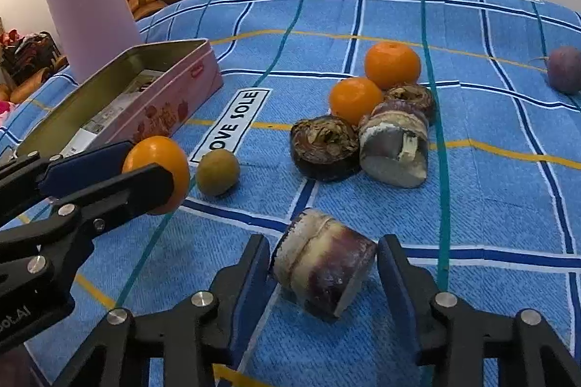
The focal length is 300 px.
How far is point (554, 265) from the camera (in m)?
0.111
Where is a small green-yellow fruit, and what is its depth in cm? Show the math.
Pixel: (216, 173)
Opposite edges: (204, 155), (229, 189)
Size in pixels = sqrt((229 - 204)^2 + (189 - 155)^2) = 42 px
Real size ≈ 2.5 cm
Distance from the camera = focal length * real size / size in pixels = 300 * 2.5 / 42 = 17.9 cm
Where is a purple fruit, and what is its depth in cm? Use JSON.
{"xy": [569, 68], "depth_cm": 19.4}
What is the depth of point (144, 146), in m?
0.121
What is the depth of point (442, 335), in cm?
6.6
